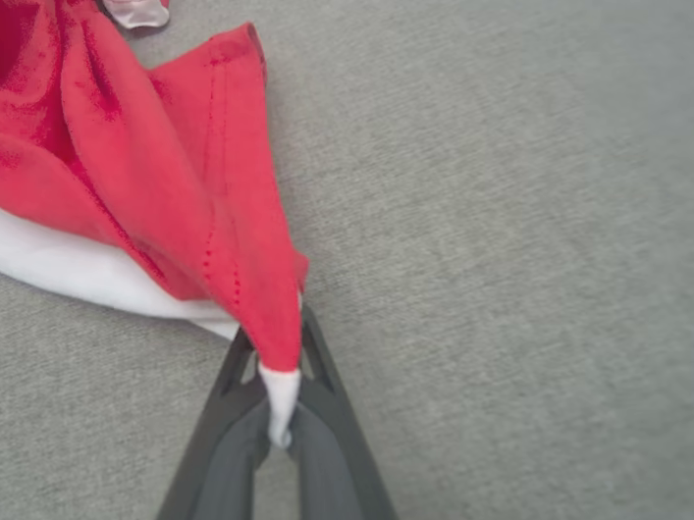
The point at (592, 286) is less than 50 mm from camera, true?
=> No
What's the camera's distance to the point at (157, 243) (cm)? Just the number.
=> 11.1
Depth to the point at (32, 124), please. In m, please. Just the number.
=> 0.143
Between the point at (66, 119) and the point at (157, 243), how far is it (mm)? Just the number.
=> 66
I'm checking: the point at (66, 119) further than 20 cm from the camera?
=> No
